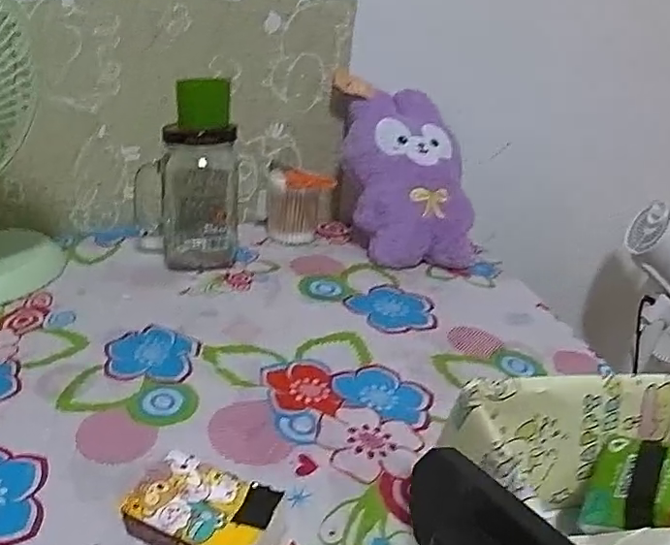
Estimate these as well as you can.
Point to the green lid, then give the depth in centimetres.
(x=203, y=104), 53.7 cm
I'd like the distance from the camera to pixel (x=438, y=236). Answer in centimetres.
63.5
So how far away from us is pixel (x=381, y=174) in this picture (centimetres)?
63.8
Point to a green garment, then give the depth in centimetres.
not visible
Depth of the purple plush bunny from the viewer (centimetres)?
63.2
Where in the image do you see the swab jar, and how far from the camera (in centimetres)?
(x=289, y=208), 65.6 cm
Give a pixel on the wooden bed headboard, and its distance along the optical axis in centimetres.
not visible
